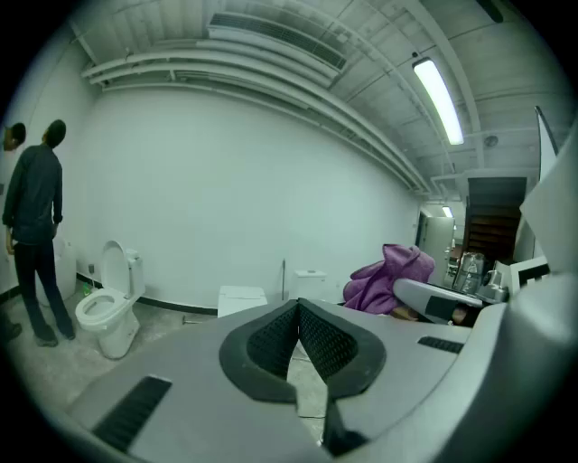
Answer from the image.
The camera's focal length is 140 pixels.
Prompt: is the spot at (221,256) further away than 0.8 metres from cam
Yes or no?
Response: yes

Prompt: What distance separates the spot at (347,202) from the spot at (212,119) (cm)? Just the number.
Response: 201.0

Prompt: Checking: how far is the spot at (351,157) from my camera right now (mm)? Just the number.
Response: 1852

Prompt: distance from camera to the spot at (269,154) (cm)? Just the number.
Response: 142.3

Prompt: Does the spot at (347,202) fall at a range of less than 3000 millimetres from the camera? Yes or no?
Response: yes

